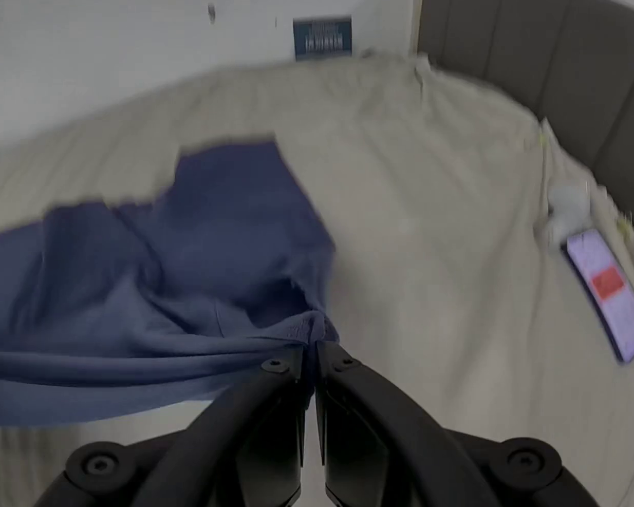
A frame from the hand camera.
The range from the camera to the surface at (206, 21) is 56.4 cm.
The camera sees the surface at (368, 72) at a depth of 58.6 cm.
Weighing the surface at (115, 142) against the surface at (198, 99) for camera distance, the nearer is the surface at (115, 142).
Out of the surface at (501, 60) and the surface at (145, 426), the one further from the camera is the surface at (501, 60).
